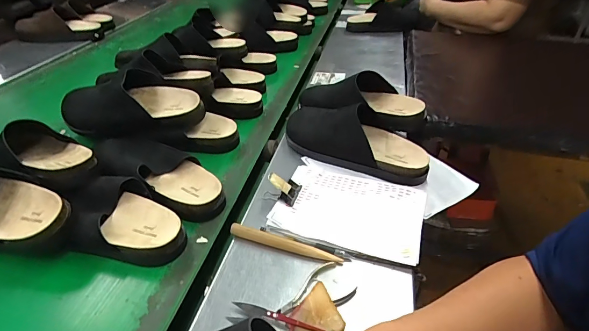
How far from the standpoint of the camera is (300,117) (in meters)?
0.66

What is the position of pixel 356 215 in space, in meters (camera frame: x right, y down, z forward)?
(0.092, 0.075, 0.525)

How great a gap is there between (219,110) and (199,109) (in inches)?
3.30

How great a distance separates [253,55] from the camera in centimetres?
100.3

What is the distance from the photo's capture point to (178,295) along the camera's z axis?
450 millimetres

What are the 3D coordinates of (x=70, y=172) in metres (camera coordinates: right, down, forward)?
(-0.340, 0.010, 0.534)

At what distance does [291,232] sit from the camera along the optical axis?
0.49m

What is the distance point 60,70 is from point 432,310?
1130mm

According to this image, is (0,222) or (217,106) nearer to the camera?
(0,222)

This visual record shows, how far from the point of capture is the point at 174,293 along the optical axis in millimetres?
451

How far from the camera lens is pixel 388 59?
1035 mm

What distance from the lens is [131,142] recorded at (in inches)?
25.78

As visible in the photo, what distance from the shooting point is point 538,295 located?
0.31m

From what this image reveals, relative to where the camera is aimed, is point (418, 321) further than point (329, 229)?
No

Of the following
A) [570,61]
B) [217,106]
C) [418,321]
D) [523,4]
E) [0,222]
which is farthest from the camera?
[570,61]

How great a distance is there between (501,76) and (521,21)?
187 mm

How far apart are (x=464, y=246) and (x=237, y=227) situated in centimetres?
103.1

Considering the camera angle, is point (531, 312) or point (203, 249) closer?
point (531, 312)

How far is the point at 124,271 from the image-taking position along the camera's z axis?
1.634ft

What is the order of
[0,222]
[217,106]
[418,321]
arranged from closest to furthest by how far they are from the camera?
1. [418,321]
2. [0,222]
3. [217,106]

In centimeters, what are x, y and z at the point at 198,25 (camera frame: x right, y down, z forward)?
(-26.4, -38.5, 96.7)

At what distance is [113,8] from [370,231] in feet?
6.55

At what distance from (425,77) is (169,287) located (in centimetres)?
73.5
